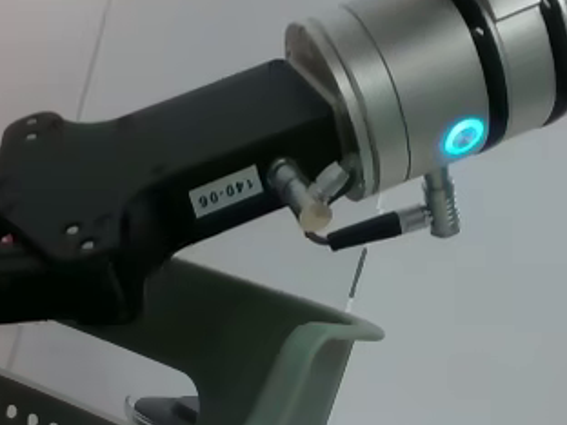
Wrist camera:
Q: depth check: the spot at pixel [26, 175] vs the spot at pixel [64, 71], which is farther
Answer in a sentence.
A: I'd go with the spot at pixel [64, 71].
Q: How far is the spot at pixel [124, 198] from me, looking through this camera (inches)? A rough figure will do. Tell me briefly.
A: Somewhere near 12 in.
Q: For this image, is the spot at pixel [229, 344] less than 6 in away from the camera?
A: no
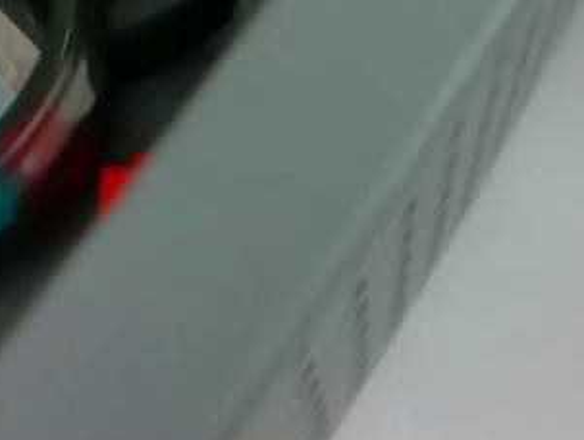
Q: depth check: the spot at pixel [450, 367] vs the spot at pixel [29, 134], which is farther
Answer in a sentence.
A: I'd go with the spot at pixel [450, 367].
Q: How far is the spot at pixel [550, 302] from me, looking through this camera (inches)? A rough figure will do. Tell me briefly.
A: Somewhere near 8 in.
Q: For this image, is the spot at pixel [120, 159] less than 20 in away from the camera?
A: yes
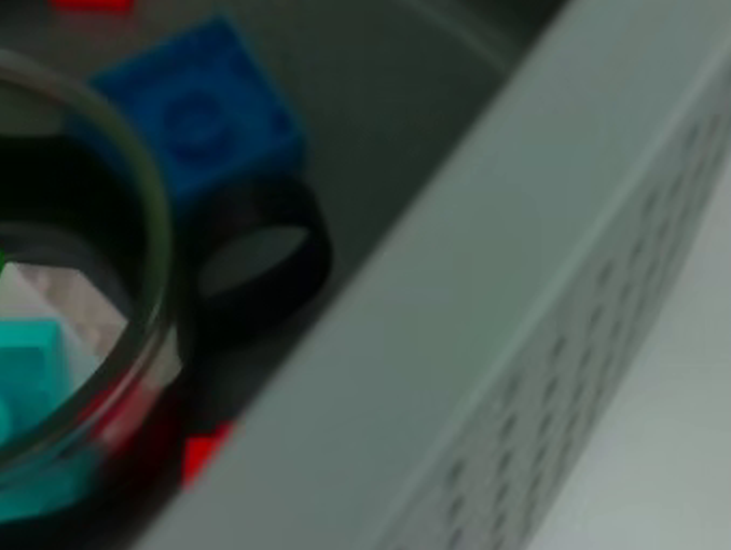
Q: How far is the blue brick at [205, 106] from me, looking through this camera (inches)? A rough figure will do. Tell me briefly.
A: Somewhere near 10 in.
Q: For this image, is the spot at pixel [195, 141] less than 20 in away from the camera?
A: yes
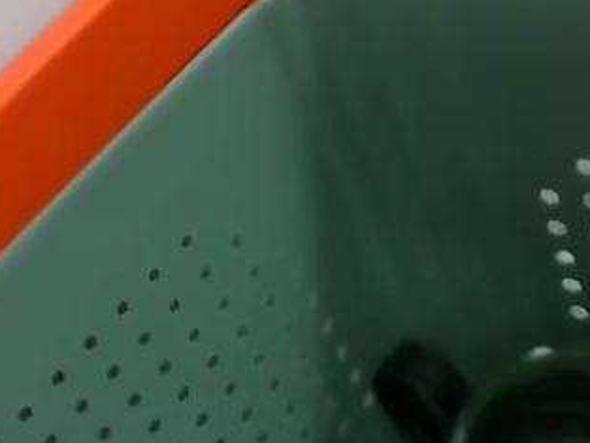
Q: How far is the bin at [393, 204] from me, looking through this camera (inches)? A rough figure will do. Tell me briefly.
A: Somewhere near 11 in.
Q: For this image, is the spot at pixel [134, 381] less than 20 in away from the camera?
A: yes
